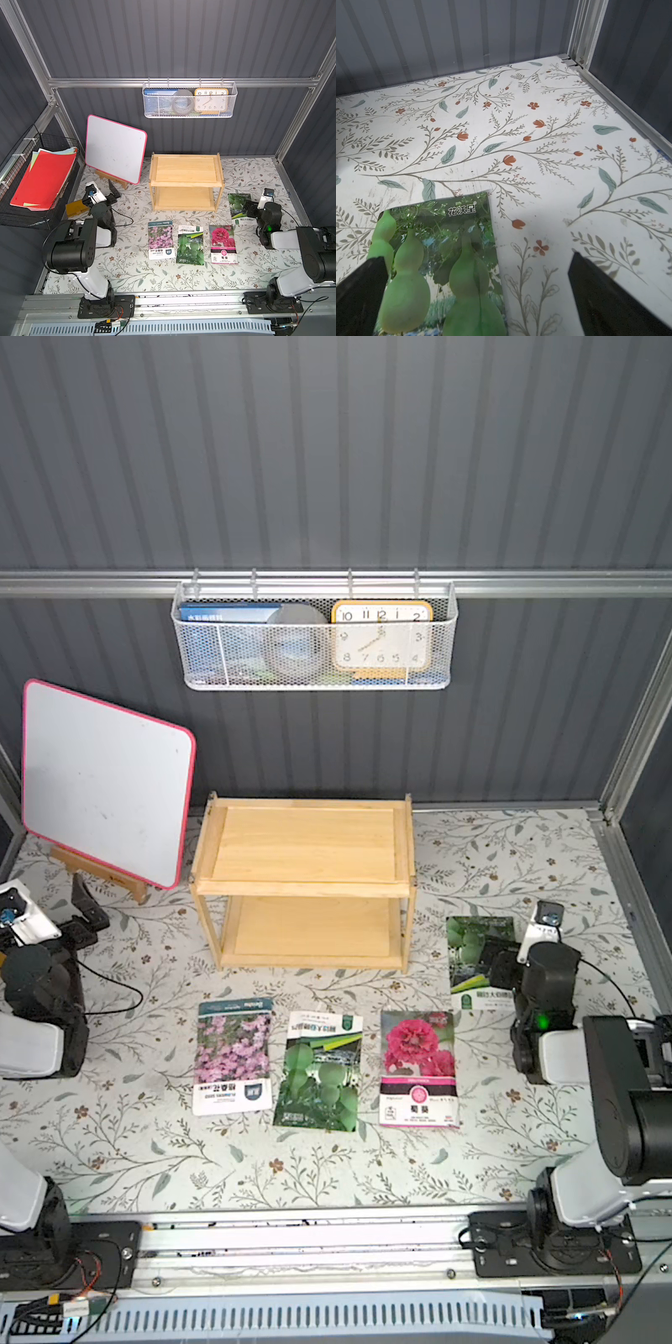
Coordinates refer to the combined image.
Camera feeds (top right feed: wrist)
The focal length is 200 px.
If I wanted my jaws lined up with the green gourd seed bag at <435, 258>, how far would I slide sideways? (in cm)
Something like 4.0 cm to the left.
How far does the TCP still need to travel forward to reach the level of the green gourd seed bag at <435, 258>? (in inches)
That'd be 2.3 in.
